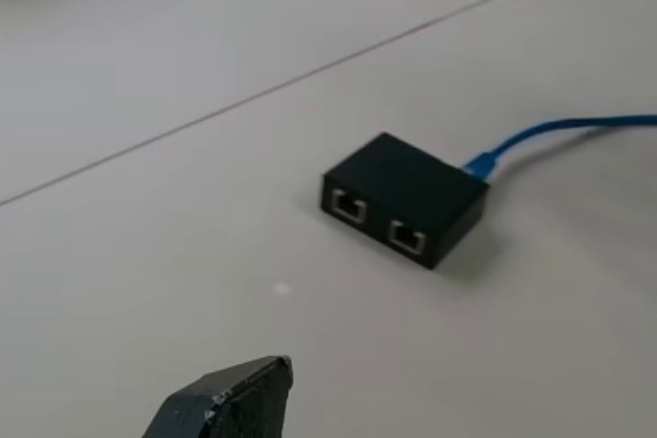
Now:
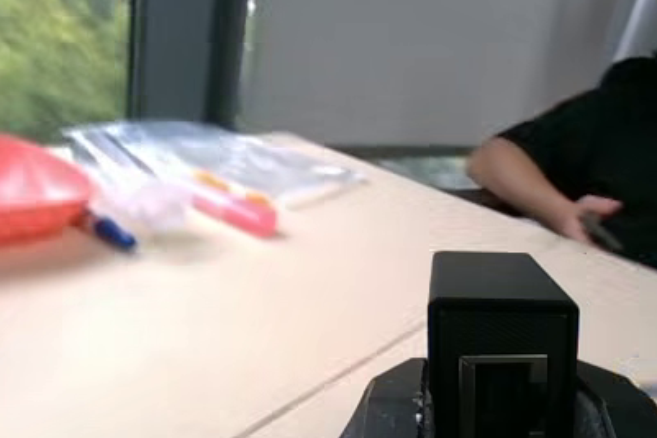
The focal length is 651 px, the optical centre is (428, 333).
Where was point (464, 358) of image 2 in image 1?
moved
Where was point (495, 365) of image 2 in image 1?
moved
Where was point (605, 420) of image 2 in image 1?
on the gripper
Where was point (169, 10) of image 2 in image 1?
out of view
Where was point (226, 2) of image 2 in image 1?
out of view
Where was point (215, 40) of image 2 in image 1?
out of view
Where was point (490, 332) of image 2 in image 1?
moved
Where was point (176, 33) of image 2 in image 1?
out of view
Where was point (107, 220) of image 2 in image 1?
out of view
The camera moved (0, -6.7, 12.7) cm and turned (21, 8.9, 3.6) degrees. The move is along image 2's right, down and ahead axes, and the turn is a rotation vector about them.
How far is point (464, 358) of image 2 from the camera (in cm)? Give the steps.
In image 1: it moved, so can't triangulate
Depth by eye ≈ 8.2 cm
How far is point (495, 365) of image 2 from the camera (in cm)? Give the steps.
In image 1: it moved, so can't triangulate
Depth by eye ≈ 8.3 cm
